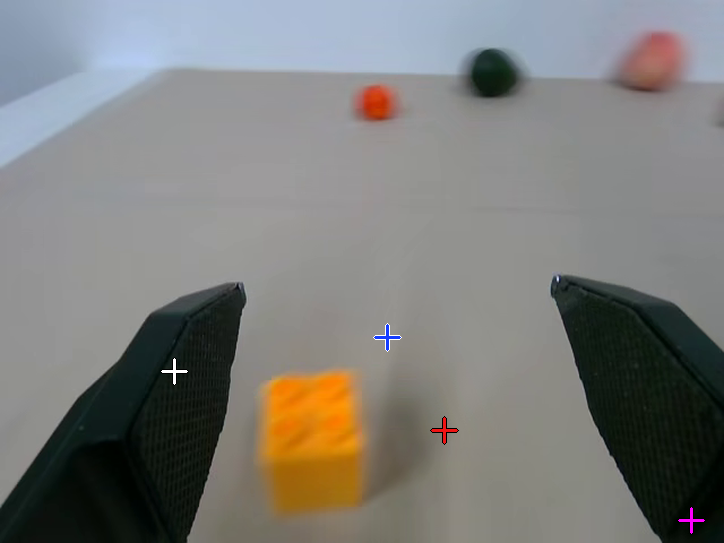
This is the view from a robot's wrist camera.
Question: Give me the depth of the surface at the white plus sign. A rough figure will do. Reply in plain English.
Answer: Around 66 millimetres.

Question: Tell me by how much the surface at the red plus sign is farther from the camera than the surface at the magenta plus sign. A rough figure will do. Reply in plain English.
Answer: by 125 millimetres

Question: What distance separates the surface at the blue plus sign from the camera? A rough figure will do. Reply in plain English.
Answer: 230 millimetres or so.

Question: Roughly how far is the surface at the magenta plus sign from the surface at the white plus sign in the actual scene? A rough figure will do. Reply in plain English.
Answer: Roughly 76 millimetres.

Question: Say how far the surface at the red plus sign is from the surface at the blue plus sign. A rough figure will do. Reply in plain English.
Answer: 58 millimetres or so.

